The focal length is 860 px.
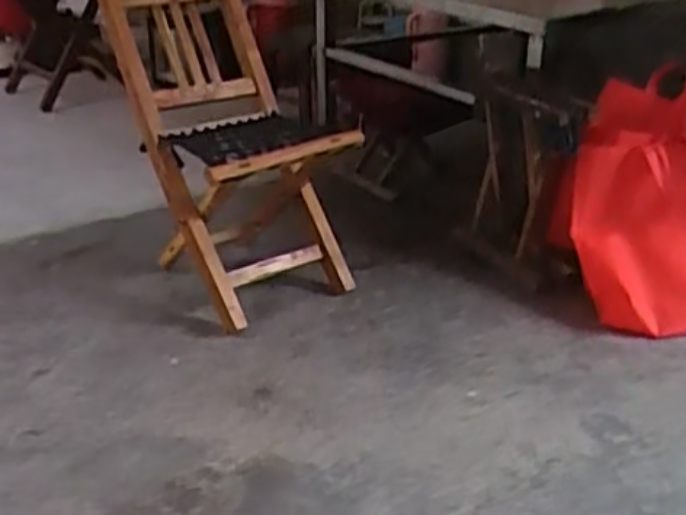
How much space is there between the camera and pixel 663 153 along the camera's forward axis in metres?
1.631

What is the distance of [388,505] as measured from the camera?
112.7 centimetres

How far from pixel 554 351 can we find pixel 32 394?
2.816 feet

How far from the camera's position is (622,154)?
164.0cm

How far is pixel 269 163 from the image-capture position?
4.723 feet

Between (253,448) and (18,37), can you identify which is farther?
(18,37)

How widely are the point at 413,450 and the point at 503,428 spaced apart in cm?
15.5

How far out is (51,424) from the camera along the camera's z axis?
49.79 inches

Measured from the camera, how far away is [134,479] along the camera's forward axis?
116.8 cm

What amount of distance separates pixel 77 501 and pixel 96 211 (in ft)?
3.210

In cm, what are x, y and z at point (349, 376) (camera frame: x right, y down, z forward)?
(1.1, 19.6, 142.2)

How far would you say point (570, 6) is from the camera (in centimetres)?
227.8

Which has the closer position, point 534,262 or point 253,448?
point 253,448

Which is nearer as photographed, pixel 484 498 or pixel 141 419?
pixel 484 498

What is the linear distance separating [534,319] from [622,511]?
53.2cm

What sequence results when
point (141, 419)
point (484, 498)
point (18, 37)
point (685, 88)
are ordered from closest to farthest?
1. point (484, 498)
2. point (141, 419)
3. point (685, 88)
4. point (18, 37)

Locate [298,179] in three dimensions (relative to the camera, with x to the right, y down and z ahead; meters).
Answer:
(-0.084, -0.148, 1.641)

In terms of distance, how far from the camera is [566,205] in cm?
168.5

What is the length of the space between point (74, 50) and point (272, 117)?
1.254 metres

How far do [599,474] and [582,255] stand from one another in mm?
570

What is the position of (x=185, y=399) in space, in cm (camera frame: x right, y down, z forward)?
(-23.8, 21.4, 130.8)

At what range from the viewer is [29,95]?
109.30 inches

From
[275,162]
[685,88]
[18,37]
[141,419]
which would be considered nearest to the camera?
[141,419]
